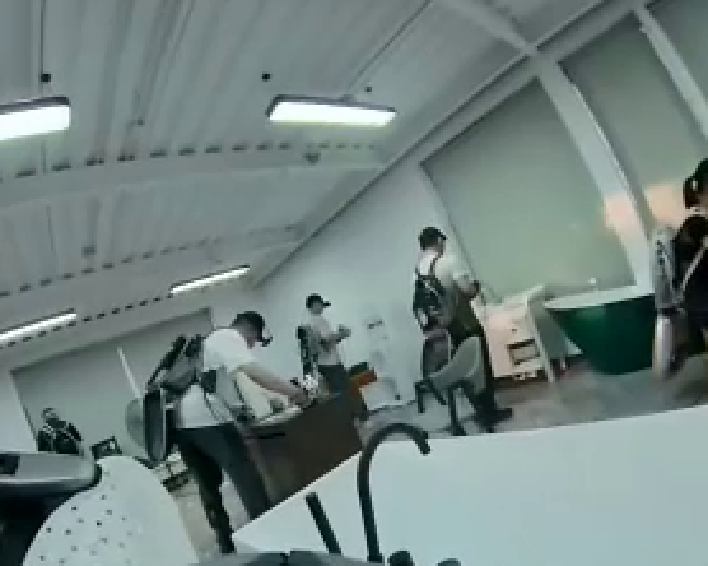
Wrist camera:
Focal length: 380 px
depth of the spot at [36, 518]
[metres] Answer in a sentence.
Answer:
The spot at [36, 518] lies at roughly 0.20 m from the camera.
Figure out whether the spot at [345, 465] or the spot at [1, 248] is nearer the camera. Answer in a sentence.
Answer:
Of the spot at [345, 465] and the spot at [1, 248], the one nearer the lens is the spot at [345, 465].
Distance of the spot at [345, 465] relative to the spot at [495, 67]? [metres] Answer in a sentence.
Answer:
The spot at [345, 465] lies at a distance from the spot at [495, 67] of about 3.63 m.
Next: the spot at [597, 360] or the spot at [495, 67], which is closer to the camera? Answer in a sentence.
Answer:
Of the spot at [597, 360] and the spot at [495, 67], the shallower in depth is the spot at [597, 360].
What's the camera's distance to the spot at [309, 108]? [metres] Answer in a sentence.
Answer:
From the viewpoint of this photo, the spot at [309, 108] is 2.64 m away.
